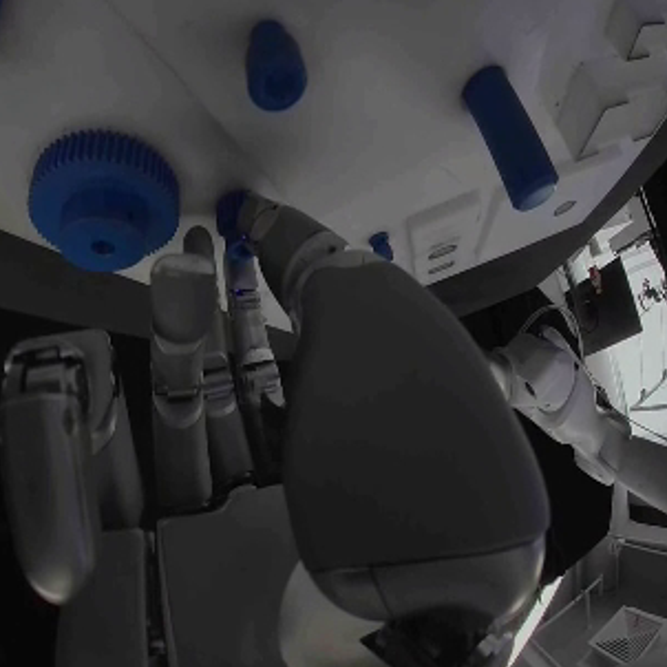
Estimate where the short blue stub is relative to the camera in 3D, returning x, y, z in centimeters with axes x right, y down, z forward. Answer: (-0.7, -3.9, 5.3)
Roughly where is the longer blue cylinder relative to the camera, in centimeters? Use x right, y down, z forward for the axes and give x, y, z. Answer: (5.9, -3.9, 7.0)
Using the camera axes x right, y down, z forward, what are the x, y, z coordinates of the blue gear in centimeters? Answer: (-6.9, -3.0, 8.4)
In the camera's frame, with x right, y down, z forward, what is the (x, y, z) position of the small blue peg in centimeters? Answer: (-3.3, -3.5, 12.4)
